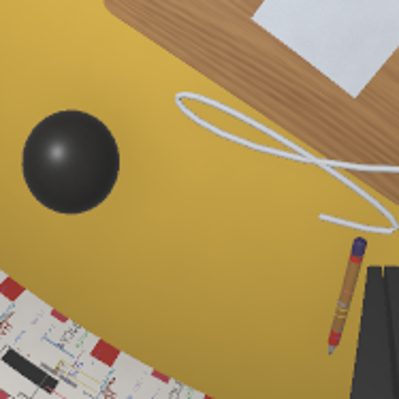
(1) 8 cm — is the cube at <344, 5> closer than that to the camera?
Solution: No
(2) 9.7 cm — is the ball at <71, 163> closer than that to the camera?
Solution: No
(3) 50 cm — is the pen at <346, 293> closer than that to the camera?
Solution: Yes
(4) 30 cm — is the point at <50, 348> closer than that to the camera?
Solution: No
